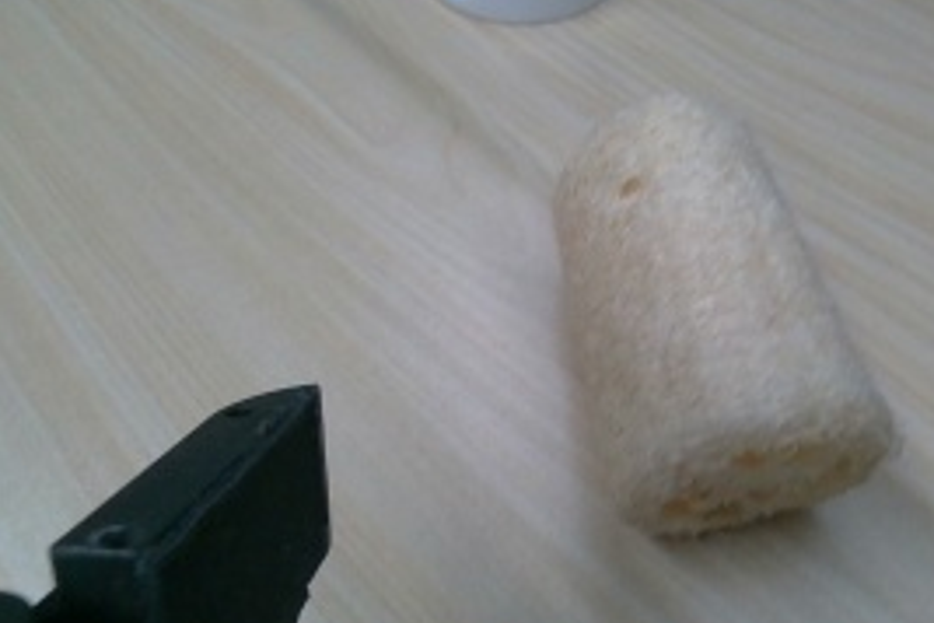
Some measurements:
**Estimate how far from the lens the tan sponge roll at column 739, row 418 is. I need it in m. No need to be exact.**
Close to 0.12 m.

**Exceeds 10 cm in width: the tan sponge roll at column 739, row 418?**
No.

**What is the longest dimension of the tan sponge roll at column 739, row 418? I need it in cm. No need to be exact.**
close to 8 cm

